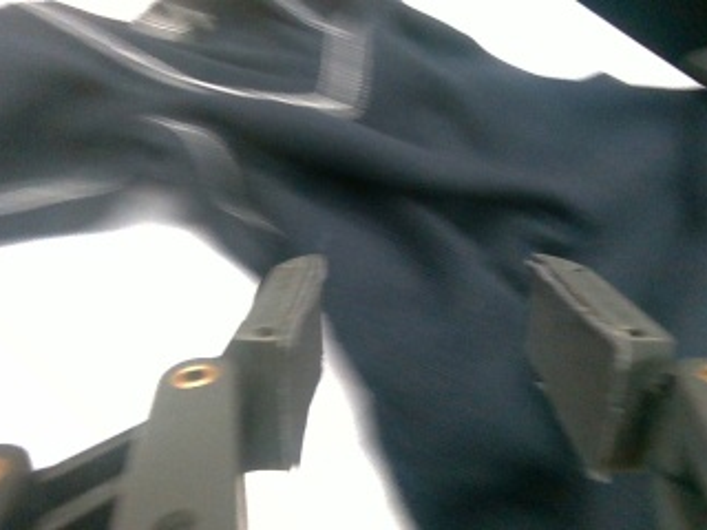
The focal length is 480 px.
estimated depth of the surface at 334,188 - 0.22 m
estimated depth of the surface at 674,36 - 0.45 m
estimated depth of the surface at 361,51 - 0.25 m
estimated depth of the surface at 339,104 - 0.24 m
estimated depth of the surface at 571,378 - 0.08 m
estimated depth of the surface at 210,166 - 0.21 m
